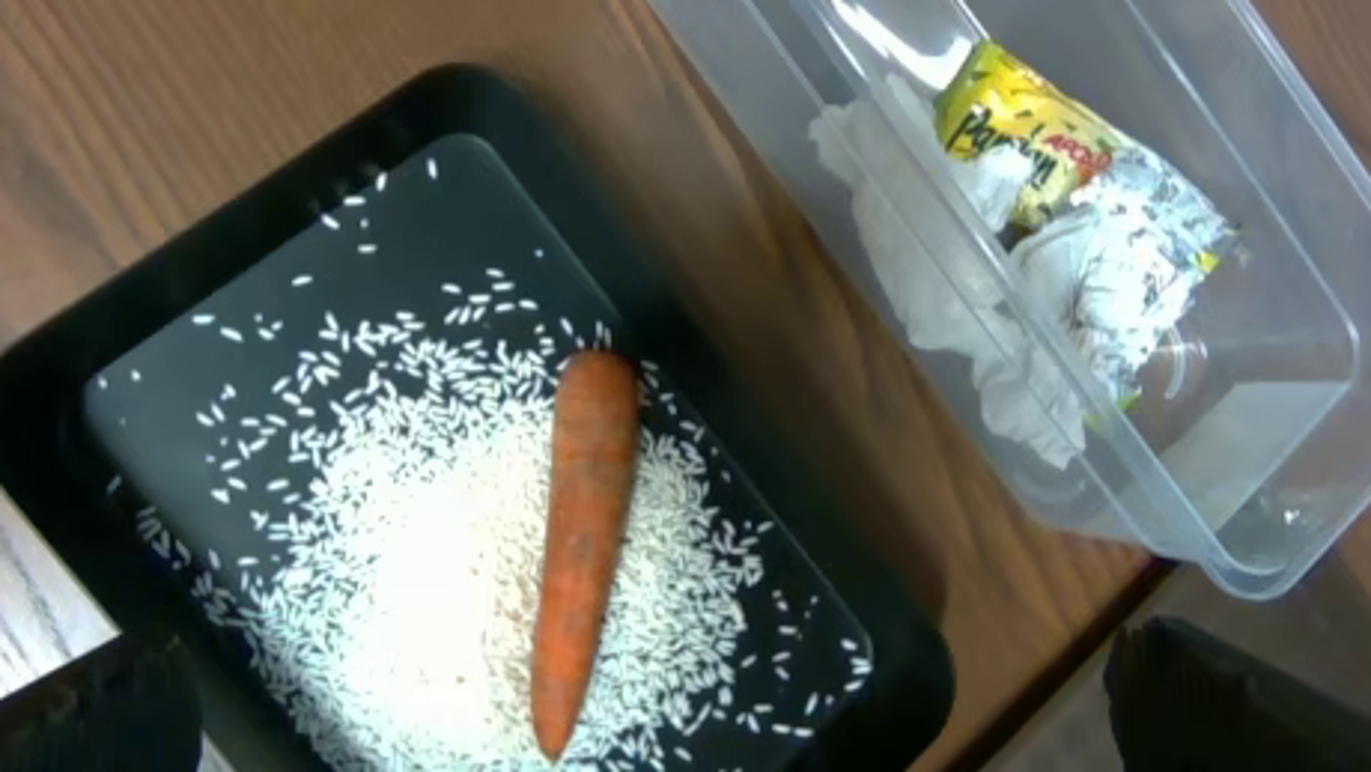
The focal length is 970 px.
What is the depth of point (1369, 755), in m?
0.067
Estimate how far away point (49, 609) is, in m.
0.294
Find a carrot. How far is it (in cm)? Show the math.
Position in the image: (597, 400)
Endpoints: (567, 741), (602, 353)
Apparent span = sqrt((602 - 567)**2 + (741 - 353)**2) = 390 px
Real span ~ 12.6 cm
Distance from the camera = focal length * real span / apparent span = 970 * 12.6 / 390 = 31.3 cm
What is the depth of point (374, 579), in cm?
31.4
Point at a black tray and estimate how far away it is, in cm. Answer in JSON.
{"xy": [55, 406], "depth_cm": 29.7}
